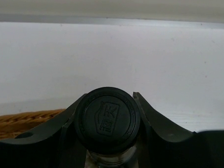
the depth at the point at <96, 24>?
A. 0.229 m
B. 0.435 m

B.

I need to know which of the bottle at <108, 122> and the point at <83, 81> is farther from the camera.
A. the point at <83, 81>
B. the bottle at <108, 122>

A.

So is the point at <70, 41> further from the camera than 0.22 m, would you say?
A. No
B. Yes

B.

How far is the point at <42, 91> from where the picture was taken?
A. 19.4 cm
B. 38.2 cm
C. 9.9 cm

B.

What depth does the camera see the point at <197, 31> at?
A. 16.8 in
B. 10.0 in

A.

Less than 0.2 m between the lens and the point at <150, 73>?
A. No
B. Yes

A.

